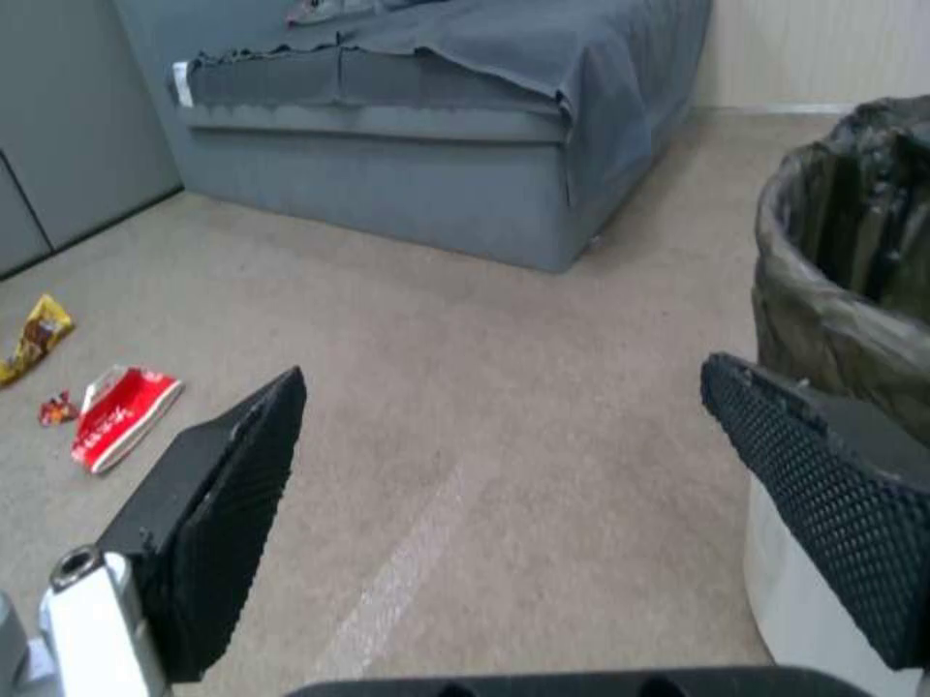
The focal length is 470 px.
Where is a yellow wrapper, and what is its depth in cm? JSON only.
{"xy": [36, 335], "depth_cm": 91.7}
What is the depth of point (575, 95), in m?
0.62
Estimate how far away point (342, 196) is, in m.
1.08
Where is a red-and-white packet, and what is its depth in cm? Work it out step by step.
Pixel: (120, 415)
Opposite edges: (88, 385), (143, 434)
Span in pixels = sqrt((143 - 88)**2 + (434 - 385)**2) = 74 px
Real span ~ 10.9 cm
Depth = focal length * real span / span in pixels = 470 * 10.9 / 74 = 69.2 cm
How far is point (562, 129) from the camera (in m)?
0.66
